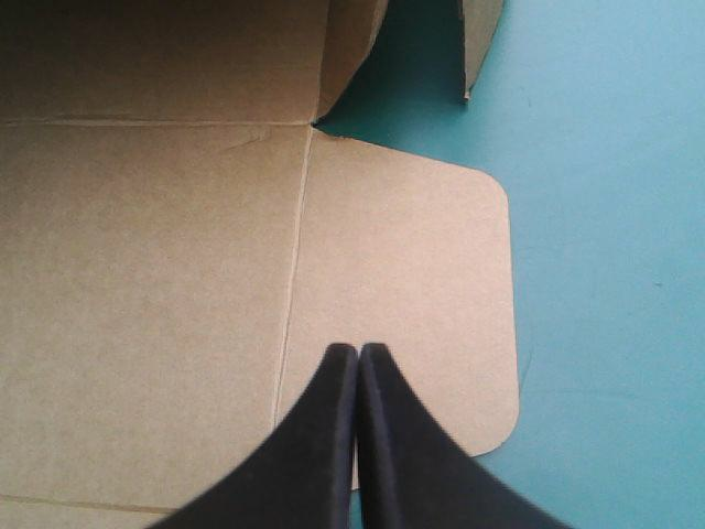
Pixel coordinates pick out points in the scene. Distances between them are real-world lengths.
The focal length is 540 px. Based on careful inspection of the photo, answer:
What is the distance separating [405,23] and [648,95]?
0.13m

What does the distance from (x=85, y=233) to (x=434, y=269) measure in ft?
0.56

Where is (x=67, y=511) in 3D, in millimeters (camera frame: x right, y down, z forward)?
(-114, 110, 221)

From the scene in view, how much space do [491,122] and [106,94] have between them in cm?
20.9

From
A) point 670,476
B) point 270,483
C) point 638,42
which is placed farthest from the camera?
point 638,42

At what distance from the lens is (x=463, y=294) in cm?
23.8

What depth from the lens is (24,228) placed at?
0.27 meters

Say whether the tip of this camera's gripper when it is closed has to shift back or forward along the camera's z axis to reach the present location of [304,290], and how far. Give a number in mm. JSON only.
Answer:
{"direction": "forward", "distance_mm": 123}

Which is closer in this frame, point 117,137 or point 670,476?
point 670,476

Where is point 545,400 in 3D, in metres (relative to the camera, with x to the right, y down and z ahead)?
(0.078, 0.065, 0.219)

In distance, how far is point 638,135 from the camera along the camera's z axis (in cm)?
26.1

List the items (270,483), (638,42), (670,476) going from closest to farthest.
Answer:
1. (270,483)
2. (670,476)
3. (638,42)

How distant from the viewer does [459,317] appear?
0.23 m

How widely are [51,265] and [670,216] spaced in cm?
28.8

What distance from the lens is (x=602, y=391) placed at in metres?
0.22

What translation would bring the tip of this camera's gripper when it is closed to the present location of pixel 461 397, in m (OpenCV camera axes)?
(0.043, 0.032, 0.100)

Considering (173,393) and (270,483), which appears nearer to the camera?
(270,483)

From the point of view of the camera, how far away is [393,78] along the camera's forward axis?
0.29 metres

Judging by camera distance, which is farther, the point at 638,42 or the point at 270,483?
the point at 638,42

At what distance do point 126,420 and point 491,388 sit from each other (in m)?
0.15

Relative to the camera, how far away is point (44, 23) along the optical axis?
33.0cm

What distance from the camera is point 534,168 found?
0.853ft

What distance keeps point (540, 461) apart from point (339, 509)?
174mm

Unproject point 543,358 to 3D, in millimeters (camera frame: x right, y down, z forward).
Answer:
(79, 49, 225)

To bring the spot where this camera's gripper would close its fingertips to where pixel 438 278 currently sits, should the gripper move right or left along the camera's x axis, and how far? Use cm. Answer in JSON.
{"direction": "right", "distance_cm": 3.8}

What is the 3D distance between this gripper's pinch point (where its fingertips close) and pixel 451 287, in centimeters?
12.6

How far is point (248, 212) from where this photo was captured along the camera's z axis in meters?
0.26
